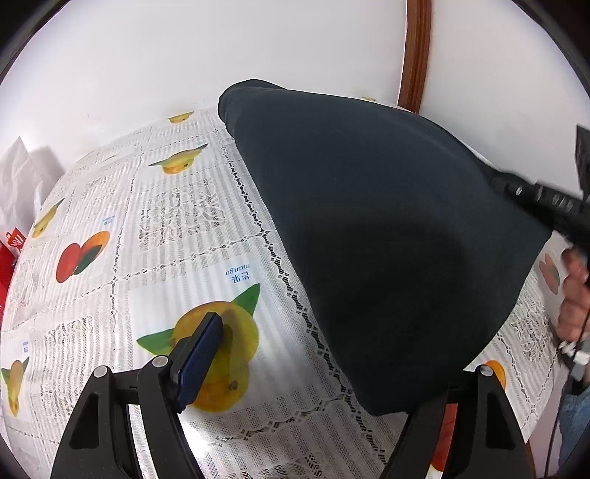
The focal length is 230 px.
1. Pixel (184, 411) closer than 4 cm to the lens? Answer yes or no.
No.
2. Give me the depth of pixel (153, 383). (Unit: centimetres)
5.7 cm.
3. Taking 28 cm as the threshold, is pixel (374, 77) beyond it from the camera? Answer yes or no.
Yes.
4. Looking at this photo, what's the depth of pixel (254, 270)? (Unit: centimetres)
14.4 cm.
